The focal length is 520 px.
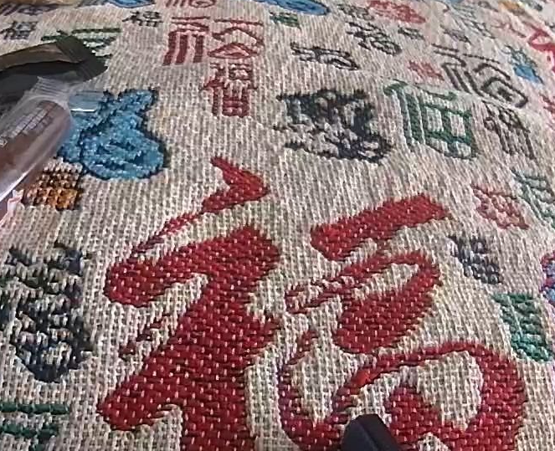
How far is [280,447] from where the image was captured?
0.111 metres

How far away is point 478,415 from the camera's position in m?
0.127

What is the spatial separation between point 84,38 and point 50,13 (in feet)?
0.146

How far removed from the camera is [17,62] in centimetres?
18.9

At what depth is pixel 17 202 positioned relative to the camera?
151mm

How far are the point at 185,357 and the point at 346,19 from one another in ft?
0.768

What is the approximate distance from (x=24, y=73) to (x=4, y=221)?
0.077 meters

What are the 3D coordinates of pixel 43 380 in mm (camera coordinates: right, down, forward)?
(-56, 37, 111)

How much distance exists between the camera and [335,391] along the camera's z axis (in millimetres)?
126

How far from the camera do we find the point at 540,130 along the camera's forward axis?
23.1cm

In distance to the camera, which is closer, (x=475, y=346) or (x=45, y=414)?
(x=45, y=414)

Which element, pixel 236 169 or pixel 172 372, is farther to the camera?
pixel 236 169

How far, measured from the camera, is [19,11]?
0.259 meters

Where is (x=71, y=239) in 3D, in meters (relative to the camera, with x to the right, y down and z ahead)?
(-0.060, 0.004, 0.143)

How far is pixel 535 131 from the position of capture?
0.751ft

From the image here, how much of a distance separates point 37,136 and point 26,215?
28mm

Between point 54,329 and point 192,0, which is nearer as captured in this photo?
point 54,329

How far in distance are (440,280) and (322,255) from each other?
0.039m

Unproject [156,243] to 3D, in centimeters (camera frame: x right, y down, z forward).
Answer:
(-3.5, 0.5, 14.7)

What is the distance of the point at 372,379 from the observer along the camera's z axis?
0.428 ft

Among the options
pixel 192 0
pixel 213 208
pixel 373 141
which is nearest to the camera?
pixel 213 208

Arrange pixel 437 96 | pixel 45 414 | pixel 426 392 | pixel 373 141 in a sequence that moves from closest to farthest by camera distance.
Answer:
pixel 45 414 → pixel 426 392 → pixel 373 141 → pixel 437 96

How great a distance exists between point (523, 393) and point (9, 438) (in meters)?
0.139
